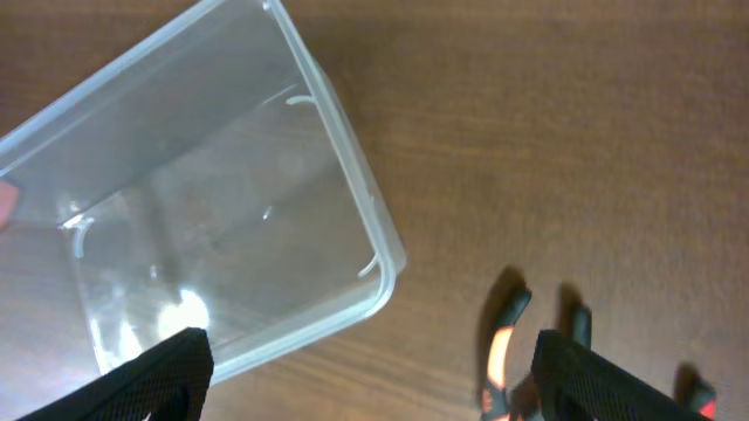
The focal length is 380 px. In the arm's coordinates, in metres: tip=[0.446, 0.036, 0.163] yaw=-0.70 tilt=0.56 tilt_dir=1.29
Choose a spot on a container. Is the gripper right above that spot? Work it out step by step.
Container: pixel (201, 220)
Where the gripper would land: (434, 279)
Gap right in the image: about -0.192 m
Gap up in the image: about 0.041 m
Image right, in the arm's axes = (cos(yaw), sin(yaw)) = (cos(-0.70), sin(-0.70)) = (0.765, -0.644)
Image up, in the arm's axes = (-sin(yaw), cos(yaw)) = (0.644, 0.765)
Move = gap right * image right + gap up * image up = -0.192 * (0.765, -0.644) + 0.041 * (0.644, 0.765) = (-0.120, 0.155) m
Target = tip + move = (0.446, 0.036) + (-0.120, 0.155) = (0.326, 0.191) m
Distance to move = sqrt((-0.120)^2 + 0.155^2) = 0.196 m
Lined up (within 0.02 m)? 0.196 >= 0.02, so no
